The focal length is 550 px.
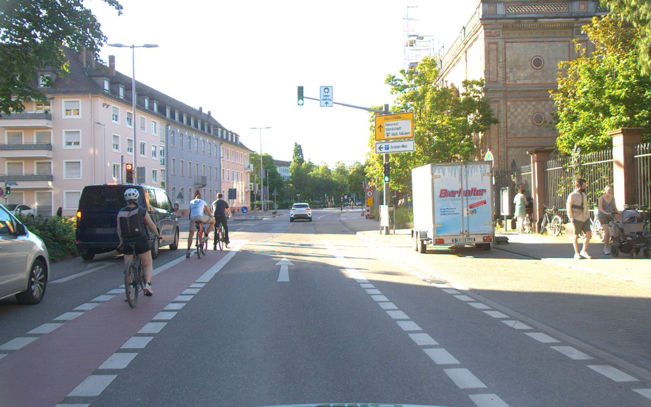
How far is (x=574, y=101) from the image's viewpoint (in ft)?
75.7

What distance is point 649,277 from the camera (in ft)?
34.3

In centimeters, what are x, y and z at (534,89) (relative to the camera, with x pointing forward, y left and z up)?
(2680, -996, 518)

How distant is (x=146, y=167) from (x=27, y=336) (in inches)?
2255

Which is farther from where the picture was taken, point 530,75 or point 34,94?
point 530,75

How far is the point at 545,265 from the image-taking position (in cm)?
1315

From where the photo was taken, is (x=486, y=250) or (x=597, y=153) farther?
(x=597, y=153)

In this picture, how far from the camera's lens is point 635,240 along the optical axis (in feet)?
42.7

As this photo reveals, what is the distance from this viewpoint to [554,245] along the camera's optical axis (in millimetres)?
17104

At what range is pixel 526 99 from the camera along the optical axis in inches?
1060

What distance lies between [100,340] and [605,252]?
12.4 m

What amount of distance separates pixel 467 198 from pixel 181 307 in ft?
31.9

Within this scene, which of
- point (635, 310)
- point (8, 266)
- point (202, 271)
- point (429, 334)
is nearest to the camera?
point (429, 334)

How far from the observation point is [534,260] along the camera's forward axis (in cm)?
1405

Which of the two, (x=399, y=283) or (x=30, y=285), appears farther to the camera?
(x=399, y=283)

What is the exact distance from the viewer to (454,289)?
1037 cm

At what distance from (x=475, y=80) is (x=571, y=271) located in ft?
62.2

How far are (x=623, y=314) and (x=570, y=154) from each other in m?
13.3

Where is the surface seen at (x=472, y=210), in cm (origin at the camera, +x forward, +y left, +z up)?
(1561, -403, -27)

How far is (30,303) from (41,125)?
46653 millimetres

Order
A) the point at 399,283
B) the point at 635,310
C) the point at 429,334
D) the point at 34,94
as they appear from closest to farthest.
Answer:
the point at 429,334 < the point at 635,310 < the point at 399,283 < the point at 34,94

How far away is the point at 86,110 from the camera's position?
50.4m

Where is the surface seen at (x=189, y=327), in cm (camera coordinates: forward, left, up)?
(690, 179, -153)
